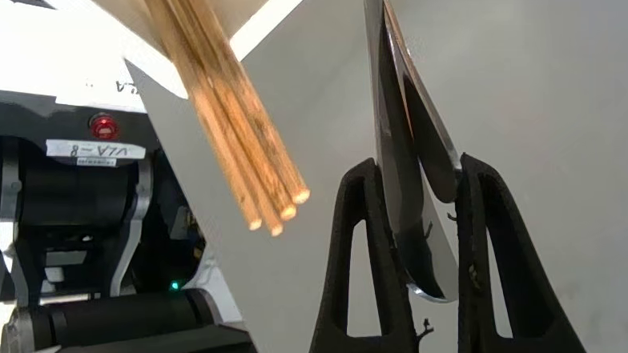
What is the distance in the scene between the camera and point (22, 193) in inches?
26.22

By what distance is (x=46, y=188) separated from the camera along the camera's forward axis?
0.675 m

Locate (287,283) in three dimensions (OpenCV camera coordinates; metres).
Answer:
(-0.011, 0.045, 0.220)

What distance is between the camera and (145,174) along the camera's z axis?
720mm

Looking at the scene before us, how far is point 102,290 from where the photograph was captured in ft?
2.498

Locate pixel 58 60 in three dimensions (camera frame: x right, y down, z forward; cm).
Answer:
(-24.8, -11.3, 54.5)

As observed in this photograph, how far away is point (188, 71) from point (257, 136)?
39mm

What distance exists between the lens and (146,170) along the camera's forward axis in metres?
0.716

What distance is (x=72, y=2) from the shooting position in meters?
0.197

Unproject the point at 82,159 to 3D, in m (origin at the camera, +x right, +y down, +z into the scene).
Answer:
(-0.259, -0.018, 0.621)

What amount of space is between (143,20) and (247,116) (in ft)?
0.204

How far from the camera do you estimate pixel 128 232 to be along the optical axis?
744 millimetres

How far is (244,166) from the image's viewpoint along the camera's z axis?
19.5 cm

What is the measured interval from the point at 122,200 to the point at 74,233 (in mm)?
81

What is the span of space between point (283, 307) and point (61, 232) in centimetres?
60.4

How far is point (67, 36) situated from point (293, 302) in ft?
1.435

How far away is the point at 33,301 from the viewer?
2.286ft
